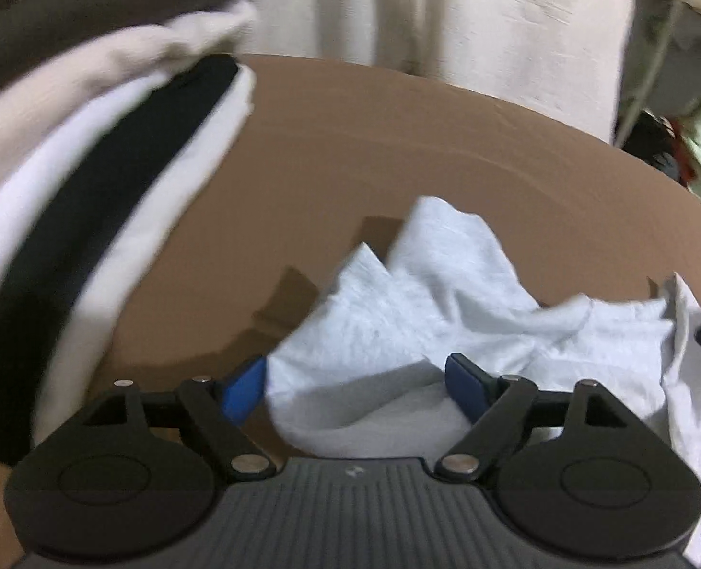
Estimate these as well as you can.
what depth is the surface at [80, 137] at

Roughly 15.2 cm

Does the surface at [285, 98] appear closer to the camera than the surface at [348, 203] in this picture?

No

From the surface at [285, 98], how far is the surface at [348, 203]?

Roughly 19.5 cm

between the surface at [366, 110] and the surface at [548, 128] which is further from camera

The surface at [548, 128]

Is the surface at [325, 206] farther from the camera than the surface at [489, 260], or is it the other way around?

The surface at [325, 206]

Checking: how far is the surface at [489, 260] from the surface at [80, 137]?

Roughly 26.0 cm

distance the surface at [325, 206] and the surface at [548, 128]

Roughly 39.0 cm

